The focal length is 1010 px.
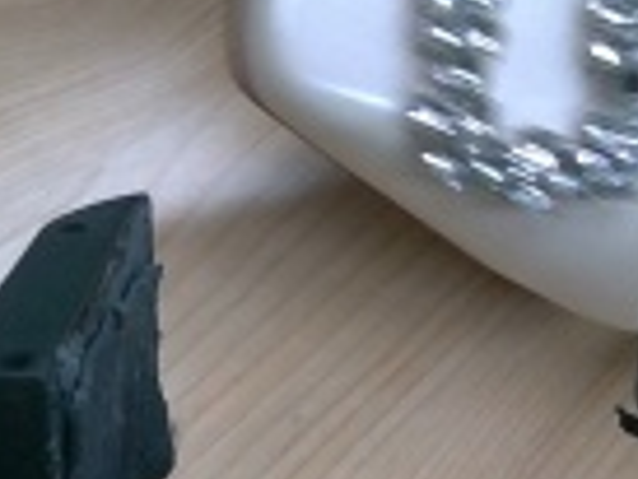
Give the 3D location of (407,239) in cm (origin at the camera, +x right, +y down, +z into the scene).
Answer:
(2.0, 0.0, 22.9)

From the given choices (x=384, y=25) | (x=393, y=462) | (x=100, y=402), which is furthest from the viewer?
(x=393, y=462)

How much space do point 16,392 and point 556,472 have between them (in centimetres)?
17.1

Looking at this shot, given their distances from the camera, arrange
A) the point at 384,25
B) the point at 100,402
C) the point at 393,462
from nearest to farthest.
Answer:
the point at 100,402 → the point at 384,25 → the point at 393,462

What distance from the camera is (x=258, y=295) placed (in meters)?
0.207

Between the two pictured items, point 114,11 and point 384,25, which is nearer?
point 384,25

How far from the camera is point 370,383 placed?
0.687 ft

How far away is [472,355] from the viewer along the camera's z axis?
22.3 centimetres

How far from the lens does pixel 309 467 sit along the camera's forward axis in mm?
196

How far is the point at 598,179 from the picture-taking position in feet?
0.550

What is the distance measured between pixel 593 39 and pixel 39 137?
0.107 meters

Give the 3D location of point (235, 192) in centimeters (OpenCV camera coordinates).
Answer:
(-1.8, -1.0, 21.5)

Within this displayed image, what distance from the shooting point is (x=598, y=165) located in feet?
0.548

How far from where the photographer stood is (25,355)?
0.073 meters

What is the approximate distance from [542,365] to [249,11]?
4.45 inches

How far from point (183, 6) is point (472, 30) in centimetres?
8.9

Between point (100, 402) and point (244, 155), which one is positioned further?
point (244, 155)

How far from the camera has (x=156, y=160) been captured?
0.210 meters

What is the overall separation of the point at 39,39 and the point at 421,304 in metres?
0.099

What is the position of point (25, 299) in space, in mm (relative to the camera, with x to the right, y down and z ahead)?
(-24, 5, 82)

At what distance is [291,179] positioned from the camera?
0.223 metres

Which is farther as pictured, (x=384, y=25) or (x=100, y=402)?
(x=384, y=25)

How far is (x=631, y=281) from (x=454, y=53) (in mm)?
52
